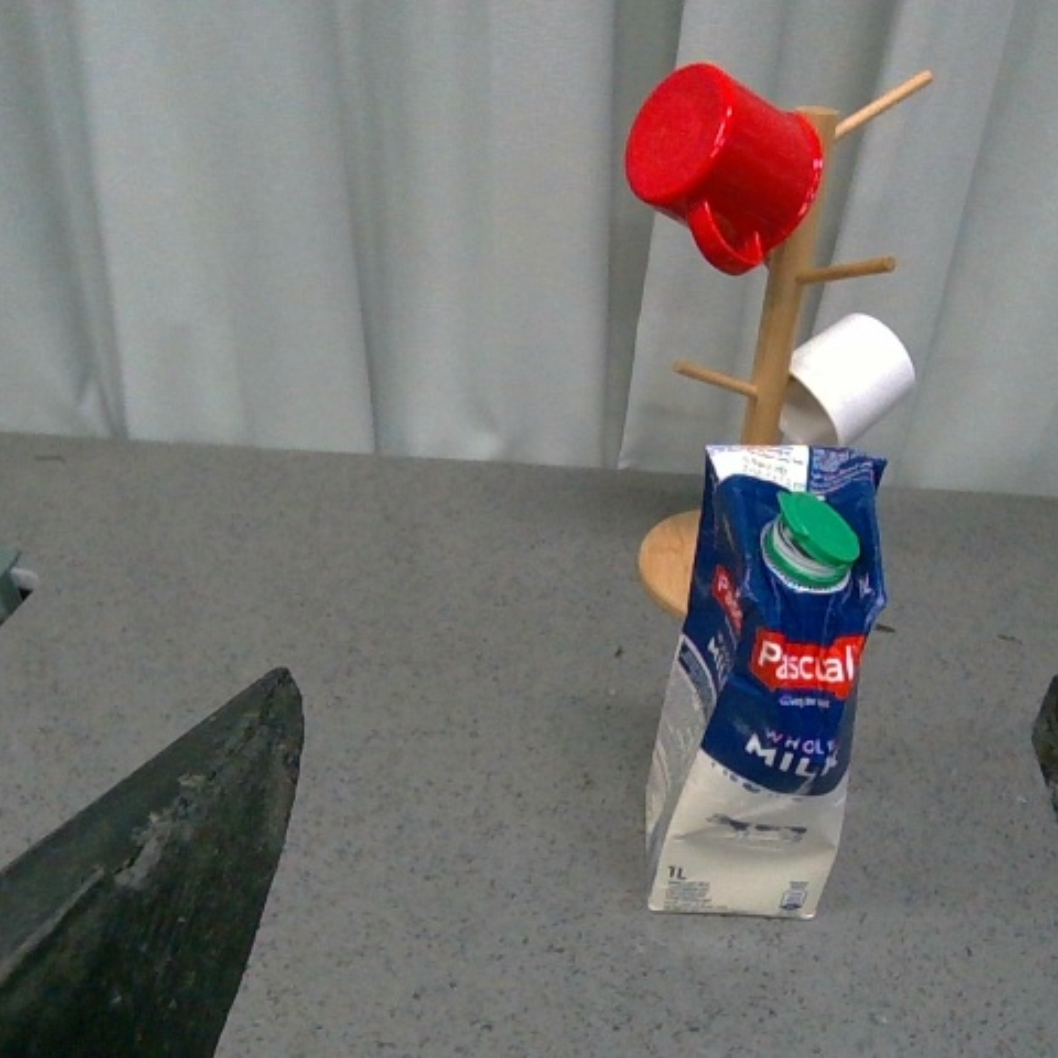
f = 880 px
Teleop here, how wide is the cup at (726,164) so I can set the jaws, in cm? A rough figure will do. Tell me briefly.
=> 9cm, roughly.
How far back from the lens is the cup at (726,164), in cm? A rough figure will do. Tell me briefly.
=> It's 39cm away.
